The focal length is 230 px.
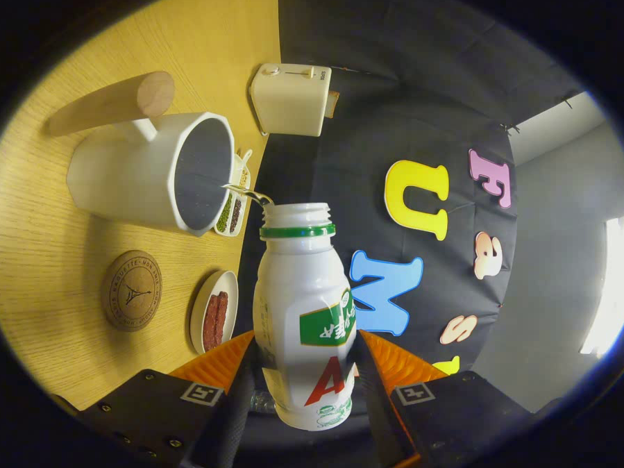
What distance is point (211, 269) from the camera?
17.22 inches

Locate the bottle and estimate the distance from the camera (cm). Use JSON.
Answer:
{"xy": [306, 312], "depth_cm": 9.7}

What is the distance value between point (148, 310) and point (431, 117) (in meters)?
1.370

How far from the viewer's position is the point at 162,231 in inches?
9.85

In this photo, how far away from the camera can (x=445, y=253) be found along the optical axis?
0.866 metres

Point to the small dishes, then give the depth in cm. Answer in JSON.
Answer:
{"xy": [214, 310], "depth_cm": 37.3}

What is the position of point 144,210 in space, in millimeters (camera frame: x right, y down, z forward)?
(-96, -17, 105)

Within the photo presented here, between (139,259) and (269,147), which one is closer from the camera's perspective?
(139,259)

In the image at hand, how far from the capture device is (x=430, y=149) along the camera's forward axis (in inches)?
35.85

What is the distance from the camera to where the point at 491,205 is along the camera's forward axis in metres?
0.934

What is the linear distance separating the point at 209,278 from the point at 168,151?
340mm

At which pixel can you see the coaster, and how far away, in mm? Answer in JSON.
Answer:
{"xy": [132, 290], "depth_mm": 181}

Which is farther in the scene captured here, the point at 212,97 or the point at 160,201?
the point at 212,97

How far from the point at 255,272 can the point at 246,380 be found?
28.78 inches

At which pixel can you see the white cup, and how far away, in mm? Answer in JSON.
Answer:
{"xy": [153, 169], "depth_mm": 95}

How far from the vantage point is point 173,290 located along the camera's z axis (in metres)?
0.282

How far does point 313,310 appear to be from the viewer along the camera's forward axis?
0.097 m

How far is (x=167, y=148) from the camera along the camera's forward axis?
0.094 meters

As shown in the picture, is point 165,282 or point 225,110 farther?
point 225,110

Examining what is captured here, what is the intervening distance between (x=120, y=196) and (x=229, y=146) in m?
0.102

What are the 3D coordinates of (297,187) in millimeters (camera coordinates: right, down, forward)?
(-54, -197, 828)
